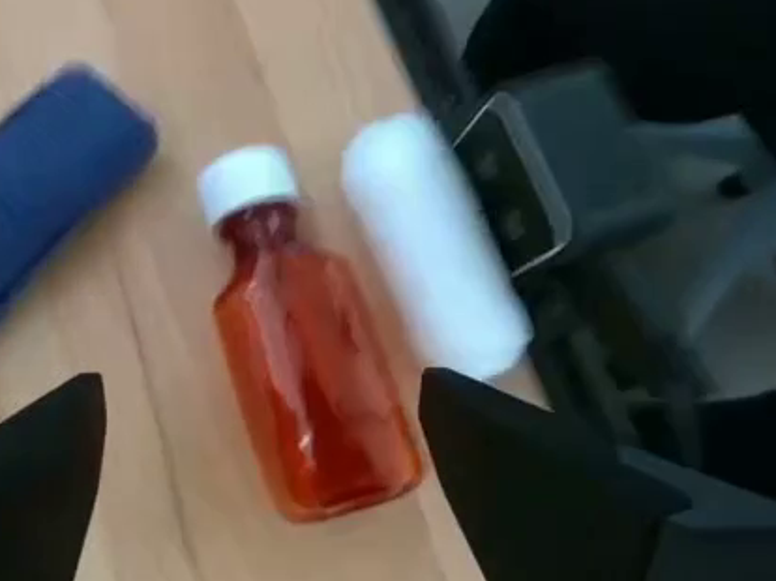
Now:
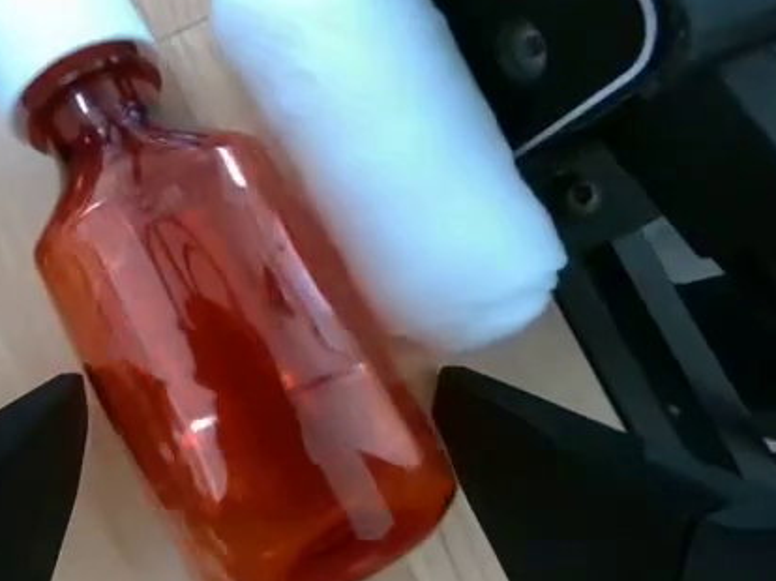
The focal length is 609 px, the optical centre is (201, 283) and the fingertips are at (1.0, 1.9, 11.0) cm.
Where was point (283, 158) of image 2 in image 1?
[370, 265]
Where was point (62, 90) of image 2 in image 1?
[243, 219]
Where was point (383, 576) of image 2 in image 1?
[386, 505]
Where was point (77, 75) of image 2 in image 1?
[252, 212]
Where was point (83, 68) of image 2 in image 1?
[256, 209]
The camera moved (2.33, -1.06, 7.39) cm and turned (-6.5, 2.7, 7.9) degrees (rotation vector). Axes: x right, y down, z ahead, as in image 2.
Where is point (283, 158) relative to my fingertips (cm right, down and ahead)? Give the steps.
Same point in image 1: (370, 265)
Lens distortion: small
Corrected for the turn = (370, 265) rotated by (6.5, -2.7, -7.9) degrees = (333, 175)
Disparity in x = 333 - 283 = 50 px
Pixels from centre = 333 - 201 = 132 px
Depth = (focal length · move right - pixels from centre · move ahead) / disparity = (609 · 2.33 - 132 · 7.39) / 50 = (1418.97 - 975.48) / 50 = 443.49 / 50 = 8.9 cm
Right of the camera = (x - centre x) · depth / focal length = (283 - 201) · 8.9 / 609 = 1.2 cm
Down from the camera = (y - centre y) · depth / focal length = (158 - 283) · 8.9 / 609 = -1.8 cm
Offset = (right, down, depth) - fingertips = (1.2, -1.8, 8.9) - (1.0, 1.9, 11.0) = (0.2, -3.7, -2.1) cm
If I closed now, would that point be between the fingertips? no
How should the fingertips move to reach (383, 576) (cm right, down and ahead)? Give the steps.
Same point in image 1: (386, 505)
Lens distortion: small
Corrected for the turn = (386, 505) rotated by (6.5, -2.7, -7.9) degrees = (373, 403)
Disparity in y = 403 - 576 = -173 px
Pixels from centre = 403 - 283 = 120 px
Depth = (focal length · move down - pixels from centre · move ahead) / disparity = (609 · (-1.06) - 120 · 7.39) / (-173) = (-645.54 - 886.8) / (-173) = -1532.34 / (-173) = 8.9 cm
Right of the camera = (x - centre x) · depth / focal length = (383 - 201) · 8.9 / 609 = 2.7 cm
Down from the camera = (y - centre y) · depth / focal length = (576 - 283) · 8.9 / 609 = 4.3 cm
Offset = (right, down, depth) - fingertips = (2.7, 4.3, 8.9) - (1.0, 1.9, 11.0) = (1.7, 2.4, -2.1) cm
If I closed now, would that point be between the fingertips? maybe
